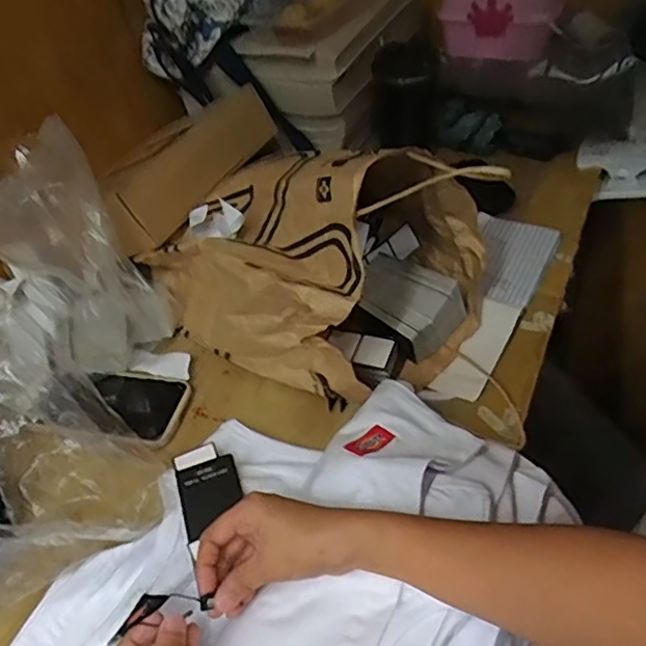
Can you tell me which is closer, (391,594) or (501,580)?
(501,580)

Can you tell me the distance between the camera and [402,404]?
49.9 centimetres

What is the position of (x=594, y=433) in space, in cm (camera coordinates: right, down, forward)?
(48.5, 19.7, 108.2)

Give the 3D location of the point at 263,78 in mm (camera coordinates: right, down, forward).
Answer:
(-81, -330, 818)

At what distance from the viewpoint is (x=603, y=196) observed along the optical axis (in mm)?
829

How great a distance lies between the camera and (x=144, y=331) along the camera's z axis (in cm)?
64.9

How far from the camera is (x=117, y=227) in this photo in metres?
0.632

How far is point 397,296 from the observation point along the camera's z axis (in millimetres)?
601

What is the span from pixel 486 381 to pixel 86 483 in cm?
36.5

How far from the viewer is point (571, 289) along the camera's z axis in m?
1.215

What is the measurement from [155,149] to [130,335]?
265 millimetres

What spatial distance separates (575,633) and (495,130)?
0.677 m

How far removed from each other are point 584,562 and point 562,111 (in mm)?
663

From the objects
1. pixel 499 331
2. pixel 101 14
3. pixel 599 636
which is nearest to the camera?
pixel 599 636

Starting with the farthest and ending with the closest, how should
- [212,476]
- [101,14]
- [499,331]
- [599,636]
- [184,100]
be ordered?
1. [184,100]
2. [101,14]
3. [499,331]
4. [212,476]
5. [599,636]

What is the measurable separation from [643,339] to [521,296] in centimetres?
78.8

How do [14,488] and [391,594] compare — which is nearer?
[391,594]

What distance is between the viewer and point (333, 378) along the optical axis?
1.808 ft

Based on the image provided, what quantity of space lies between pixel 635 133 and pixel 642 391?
771mm

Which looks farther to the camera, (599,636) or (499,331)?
(499,331)

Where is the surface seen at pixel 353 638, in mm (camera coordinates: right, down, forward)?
(20, 202, 389)

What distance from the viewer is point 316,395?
582 millimetres

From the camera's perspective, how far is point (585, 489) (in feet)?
3.380
